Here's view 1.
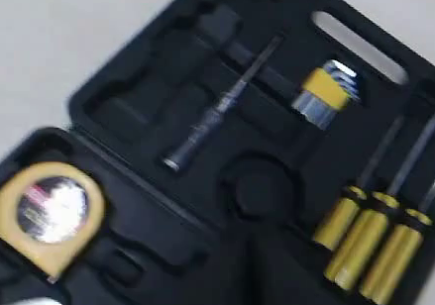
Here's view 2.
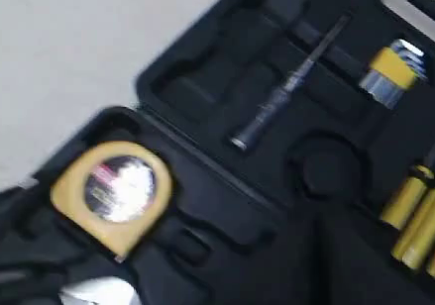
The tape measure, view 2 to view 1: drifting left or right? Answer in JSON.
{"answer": "left"}

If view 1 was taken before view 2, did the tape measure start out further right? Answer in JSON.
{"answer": "no"}

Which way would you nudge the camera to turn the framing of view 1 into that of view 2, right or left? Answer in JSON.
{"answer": "left"}

